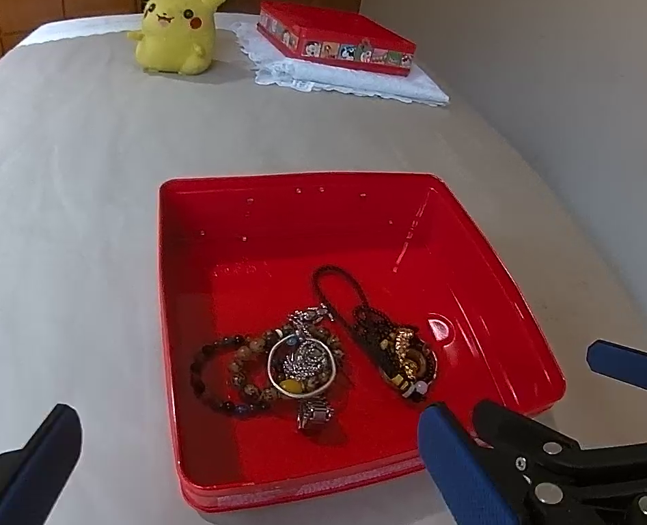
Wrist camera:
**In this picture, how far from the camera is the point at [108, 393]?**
0.237m

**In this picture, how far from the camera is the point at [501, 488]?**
0.075m

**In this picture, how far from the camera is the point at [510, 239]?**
0.461m

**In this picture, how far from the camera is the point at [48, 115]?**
0.455m

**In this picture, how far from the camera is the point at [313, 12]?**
0.768m

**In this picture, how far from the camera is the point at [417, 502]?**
0.235m

